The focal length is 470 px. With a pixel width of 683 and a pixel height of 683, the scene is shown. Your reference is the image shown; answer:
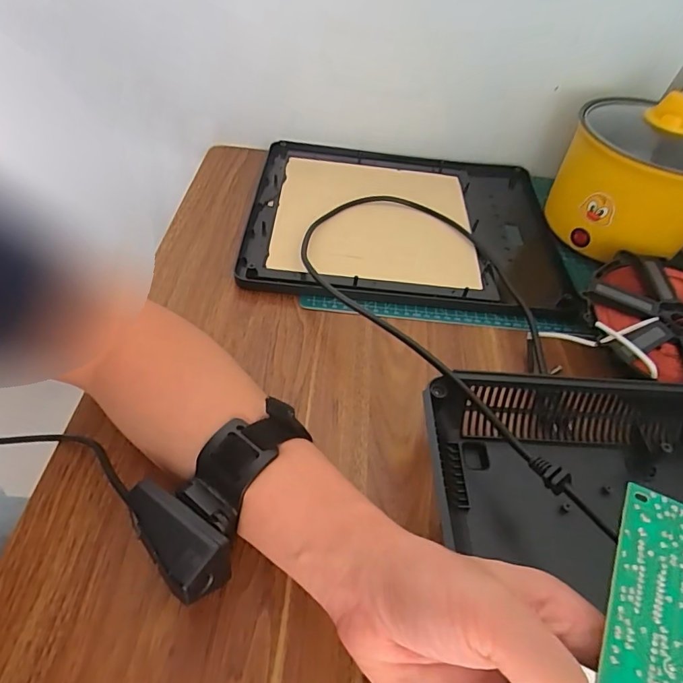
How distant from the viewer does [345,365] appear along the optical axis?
412 millimetres

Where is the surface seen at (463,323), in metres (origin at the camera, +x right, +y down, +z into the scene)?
(0.119, -0.017, 0.457)

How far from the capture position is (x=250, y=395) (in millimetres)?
291

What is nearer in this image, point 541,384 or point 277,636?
point 277,636

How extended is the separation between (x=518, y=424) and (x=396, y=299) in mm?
164

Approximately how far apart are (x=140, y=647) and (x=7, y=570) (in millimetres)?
96

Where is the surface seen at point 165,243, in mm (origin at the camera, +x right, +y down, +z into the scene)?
(-187, -104, 500)

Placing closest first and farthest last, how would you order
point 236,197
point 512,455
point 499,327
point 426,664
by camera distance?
point 426,664 → point 512,455 → point 499,327 → point 236,197

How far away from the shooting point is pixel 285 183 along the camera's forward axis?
575 mm

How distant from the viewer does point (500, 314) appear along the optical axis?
0.462 metres

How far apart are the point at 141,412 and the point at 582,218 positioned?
47.4 centimetres

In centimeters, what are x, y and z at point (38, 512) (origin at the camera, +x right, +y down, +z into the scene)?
(-19.6, 11.1, 30.4)

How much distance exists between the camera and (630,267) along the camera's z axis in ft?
1.548

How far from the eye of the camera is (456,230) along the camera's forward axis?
53.1 centimetres

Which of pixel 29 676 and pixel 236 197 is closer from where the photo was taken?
pixel 29 676

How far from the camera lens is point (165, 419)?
0.927 feet

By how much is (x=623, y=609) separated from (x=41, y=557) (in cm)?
31.6

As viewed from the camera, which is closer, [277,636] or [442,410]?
[277,636]

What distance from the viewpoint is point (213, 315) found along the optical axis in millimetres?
430

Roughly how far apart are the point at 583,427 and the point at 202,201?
45.4 cm

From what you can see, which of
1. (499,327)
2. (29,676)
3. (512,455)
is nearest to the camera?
(29,676)

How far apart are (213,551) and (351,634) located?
0.079 m

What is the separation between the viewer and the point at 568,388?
1.166 feet
